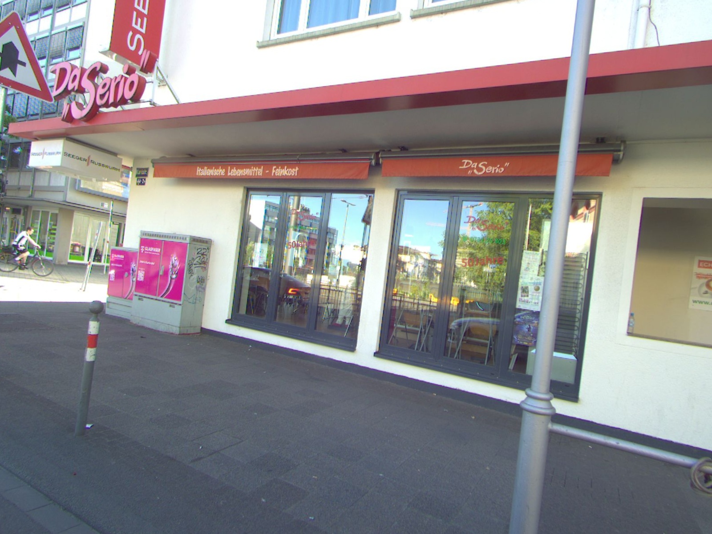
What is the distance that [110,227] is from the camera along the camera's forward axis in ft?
99.6

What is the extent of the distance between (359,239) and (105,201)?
17.7m

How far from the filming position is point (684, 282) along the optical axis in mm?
6377

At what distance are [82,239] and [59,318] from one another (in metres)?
24.3

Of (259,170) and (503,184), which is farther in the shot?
(259,170)

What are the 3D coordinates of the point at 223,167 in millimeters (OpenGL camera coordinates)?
(-2312, 1665, -7689)

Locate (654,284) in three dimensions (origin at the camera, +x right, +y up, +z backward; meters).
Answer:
(4.44, -0.25, -6.55)

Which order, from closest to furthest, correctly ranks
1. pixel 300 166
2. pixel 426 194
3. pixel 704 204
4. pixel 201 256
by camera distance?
1. pixel 704 204
2. pixel 426 194
3. pixel 300 166
4. pixel 201 256

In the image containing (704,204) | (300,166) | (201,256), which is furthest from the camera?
(201,256)

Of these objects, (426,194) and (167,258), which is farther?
(167,258)

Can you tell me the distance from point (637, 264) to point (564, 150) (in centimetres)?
368

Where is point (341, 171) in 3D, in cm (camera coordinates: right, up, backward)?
(-21, 135, -649)

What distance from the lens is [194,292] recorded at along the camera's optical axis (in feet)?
26.1

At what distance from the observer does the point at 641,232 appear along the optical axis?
4912 mm

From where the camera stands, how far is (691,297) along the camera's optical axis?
6.30 meters

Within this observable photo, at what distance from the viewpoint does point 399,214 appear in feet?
21.3

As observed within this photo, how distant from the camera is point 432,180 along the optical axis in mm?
6206

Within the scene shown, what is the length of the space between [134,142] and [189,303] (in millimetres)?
3106

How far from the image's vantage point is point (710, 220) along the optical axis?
6.31m

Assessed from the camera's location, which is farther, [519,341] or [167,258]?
[167,258]

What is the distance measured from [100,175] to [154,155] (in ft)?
4.04

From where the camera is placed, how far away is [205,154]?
8.27 meters

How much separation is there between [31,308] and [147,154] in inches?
150
